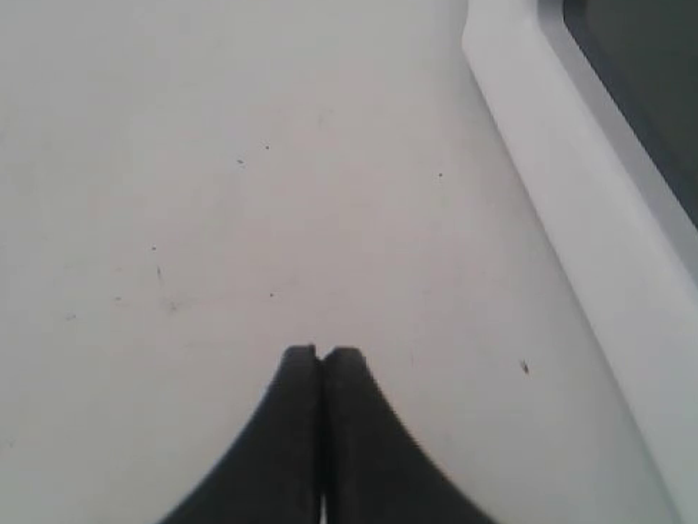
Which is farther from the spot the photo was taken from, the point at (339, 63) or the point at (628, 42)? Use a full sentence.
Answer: Seen from the camera, of the point at (339, 63) and the point at (628, 42) the further one is the point at (339, 63).
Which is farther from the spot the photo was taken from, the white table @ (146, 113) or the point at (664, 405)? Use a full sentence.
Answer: Seen from the camera, of the white table @ (146, 113) and the point at (664, 405) the further one is the white table @ (146, 113).
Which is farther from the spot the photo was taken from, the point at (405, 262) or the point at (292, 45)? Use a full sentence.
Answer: Seen from the camera, of the point at (405, 262) and the point at (292, 45) the further one is the point at (292, 45).
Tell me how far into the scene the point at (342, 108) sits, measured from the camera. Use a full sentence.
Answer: The range from the camera to the point at (342, 108) is 33.9 cm.
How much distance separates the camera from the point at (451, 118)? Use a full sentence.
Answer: The z-distance from the camera to the point at (451, 118) is 34.1 cm.
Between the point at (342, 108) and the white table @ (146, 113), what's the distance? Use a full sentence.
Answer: The actual distance between the point at (342, 108) and the white table @ (146, 113) is close to 9.4 cm.
